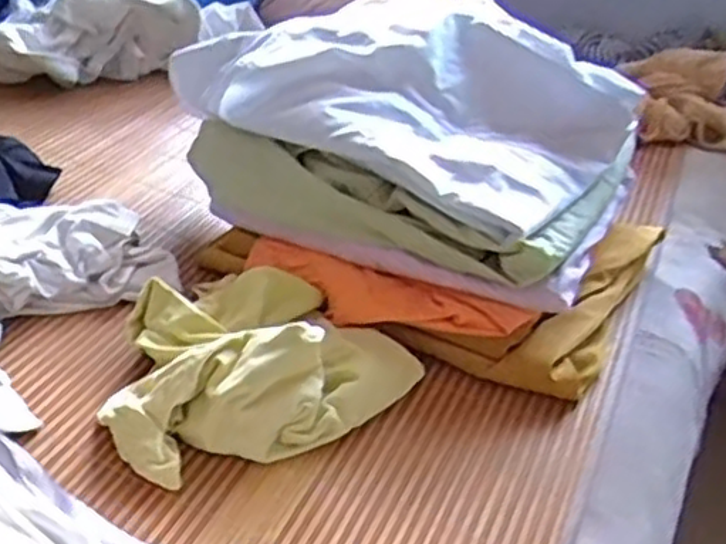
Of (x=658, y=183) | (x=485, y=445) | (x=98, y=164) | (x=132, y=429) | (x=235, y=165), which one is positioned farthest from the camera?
(x=658, y=183)

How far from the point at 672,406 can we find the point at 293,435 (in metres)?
0.304

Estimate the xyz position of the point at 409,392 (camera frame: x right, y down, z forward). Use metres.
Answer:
(0.033, 0.088, 0.617)

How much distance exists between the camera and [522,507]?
554 millimetres

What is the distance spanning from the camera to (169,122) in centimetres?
96.2

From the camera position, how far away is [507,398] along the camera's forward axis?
2.082ft

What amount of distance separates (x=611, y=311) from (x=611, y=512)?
20.5 cm

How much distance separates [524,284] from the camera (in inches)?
24.52

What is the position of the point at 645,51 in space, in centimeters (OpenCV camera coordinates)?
(34.6, -27.0, 116.0)

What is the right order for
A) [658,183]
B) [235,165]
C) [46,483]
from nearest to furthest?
[46,483] → [235,165] → [658,183]

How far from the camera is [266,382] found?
1.776ft

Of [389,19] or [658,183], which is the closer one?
[389,19]

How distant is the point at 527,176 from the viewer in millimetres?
674

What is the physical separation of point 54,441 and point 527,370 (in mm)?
343

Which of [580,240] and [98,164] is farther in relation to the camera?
[98,164]

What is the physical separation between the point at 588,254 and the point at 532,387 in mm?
113

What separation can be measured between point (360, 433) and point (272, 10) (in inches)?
33.41

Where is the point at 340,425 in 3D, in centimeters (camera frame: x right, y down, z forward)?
(-1.6, 10.4, 56.9)

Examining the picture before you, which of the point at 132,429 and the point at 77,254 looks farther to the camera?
the point at 77,254

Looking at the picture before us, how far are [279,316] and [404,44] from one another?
0.863 ft

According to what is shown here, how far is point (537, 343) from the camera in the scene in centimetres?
65.9

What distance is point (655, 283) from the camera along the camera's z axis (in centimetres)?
80.5

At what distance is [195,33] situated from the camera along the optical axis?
1.057m
